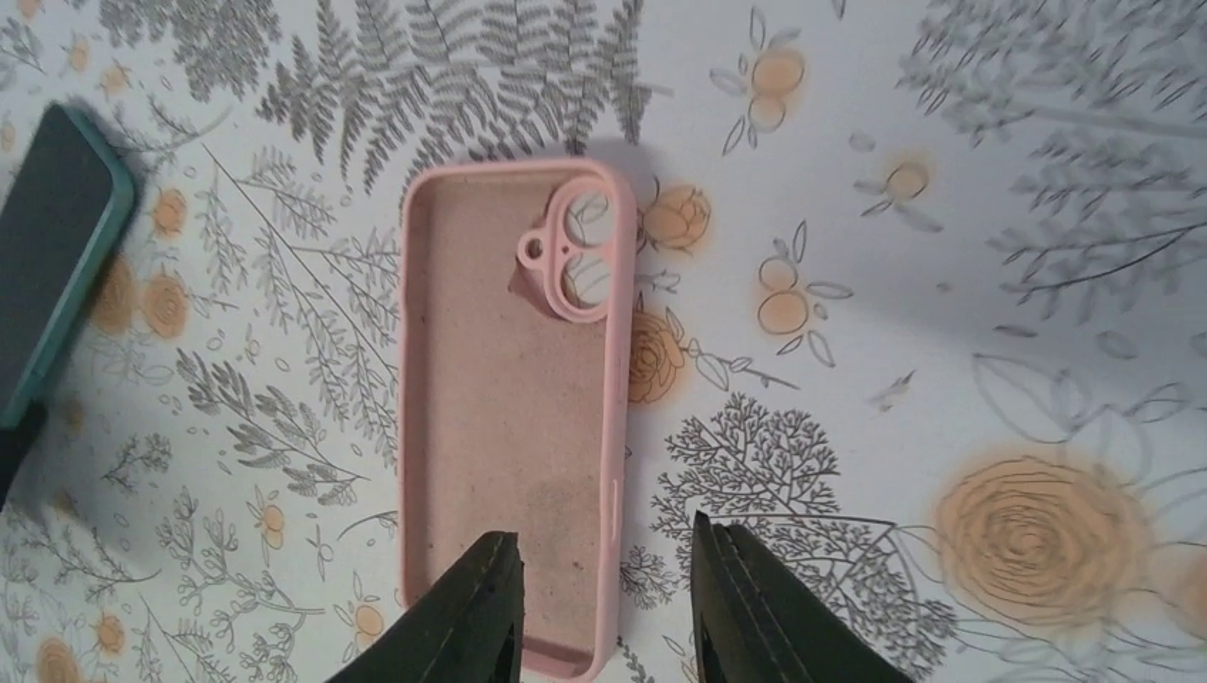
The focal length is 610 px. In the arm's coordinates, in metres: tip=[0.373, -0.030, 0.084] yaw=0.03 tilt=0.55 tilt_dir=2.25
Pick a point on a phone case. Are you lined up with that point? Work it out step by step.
Phone case: at (517, 226)
Going straight down, the gripper lands at: (722, 465)
Error right in the picture ≈ -0.061 m
Error up in the picture ≈ 0.070 m
Picture right, in the arm's axes = (cos(yaw), sin(yaw)) = (cos(0.03), sin(0.03)) = (1.000, 0.030)
Picture up, in the arm's axes = (-sin(yaw), cos(yaw)) = (-0.030, 1.000)
Move = error right * picture right + error up * picture up = -0.061 * (1.000, 0.030) + 0.070 * (-0.030, 1.000) = (-0.063, 0.068) m
Goal = tip + move = (0.373, -0.030) + (-0.063, 0.068) = (0.310, 0.038) m
Length of the move = sqrt((-0.063)^2 + 0.068^2) = 0.093 m
Lined up (within 0.02 m)? 0.093 >= 0.02, so no
